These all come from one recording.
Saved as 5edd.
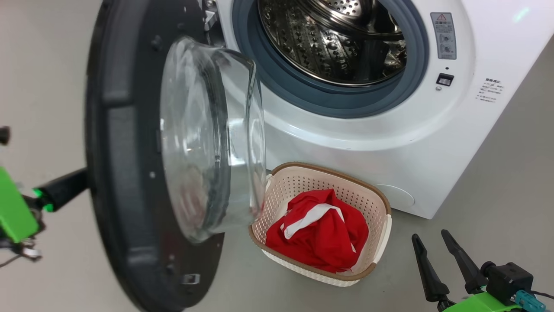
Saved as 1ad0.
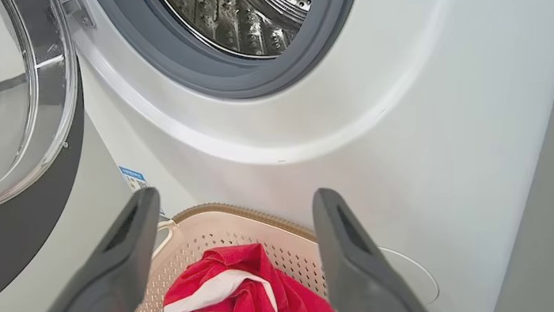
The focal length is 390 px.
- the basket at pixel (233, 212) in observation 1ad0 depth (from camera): 54.9 cm
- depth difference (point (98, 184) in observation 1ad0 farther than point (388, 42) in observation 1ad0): 59.3 cm
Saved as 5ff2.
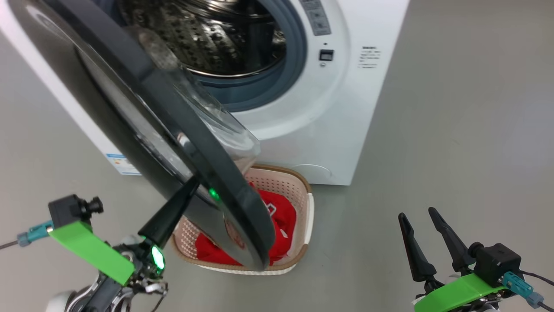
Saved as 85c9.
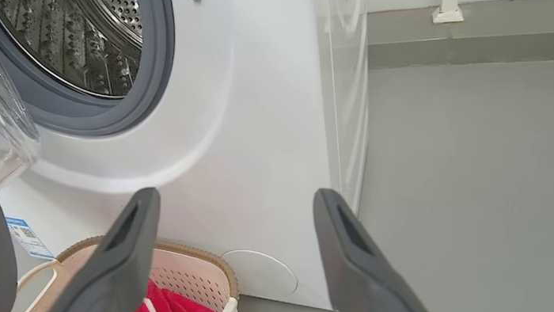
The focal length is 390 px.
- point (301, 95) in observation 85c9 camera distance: 35.2 cm
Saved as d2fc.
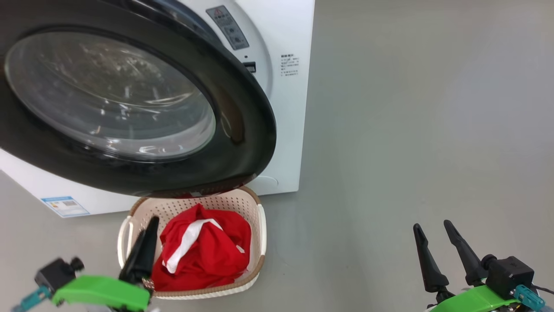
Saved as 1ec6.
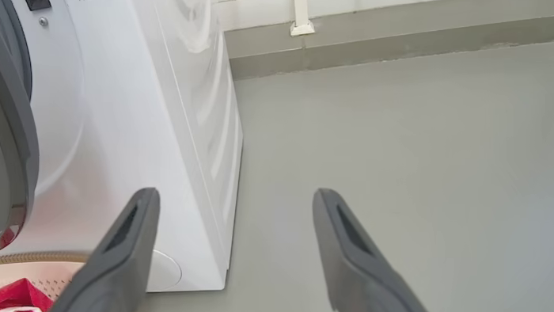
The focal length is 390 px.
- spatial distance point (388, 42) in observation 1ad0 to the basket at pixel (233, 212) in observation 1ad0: 31.6 cm
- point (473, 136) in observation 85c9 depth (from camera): 88.0 cm
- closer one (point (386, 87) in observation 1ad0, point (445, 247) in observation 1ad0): Point (386, 87) in observation 1ad0
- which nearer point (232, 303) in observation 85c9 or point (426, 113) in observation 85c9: Point (232, 303) in observation 85c9
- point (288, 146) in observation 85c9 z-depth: 38.9 cm
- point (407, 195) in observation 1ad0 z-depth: 39.7 cm
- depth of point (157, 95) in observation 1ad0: 52.5 cm
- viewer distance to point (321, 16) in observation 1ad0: 34.2 cm
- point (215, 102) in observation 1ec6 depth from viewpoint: 65.5 cm
